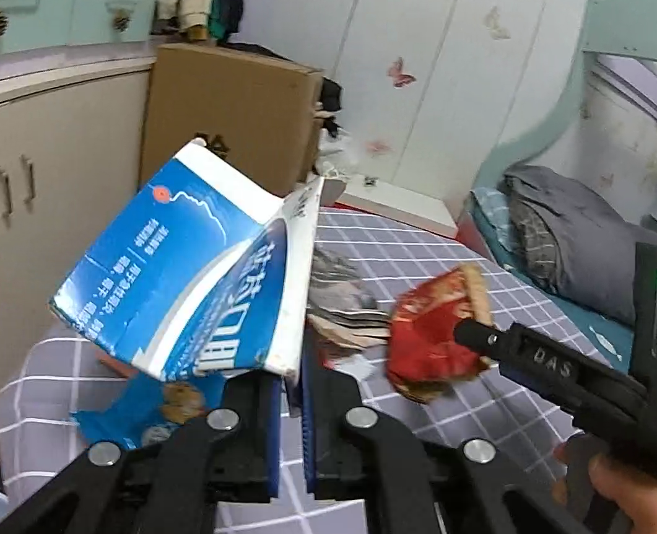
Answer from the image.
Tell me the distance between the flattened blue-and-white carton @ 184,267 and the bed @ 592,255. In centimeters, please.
136.4 cm
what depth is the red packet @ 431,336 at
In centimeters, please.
28.6 cm
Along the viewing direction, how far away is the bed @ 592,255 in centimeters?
108.7 cm
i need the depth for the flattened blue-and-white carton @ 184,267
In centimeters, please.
13.2 cm
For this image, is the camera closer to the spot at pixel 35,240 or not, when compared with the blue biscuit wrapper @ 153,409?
nope
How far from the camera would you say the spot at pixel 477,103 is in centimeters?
149.5 cm
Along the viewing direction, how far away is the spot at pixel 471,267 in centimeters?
31.4 cm
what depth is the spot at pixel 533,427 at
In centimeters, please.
26.6 cm
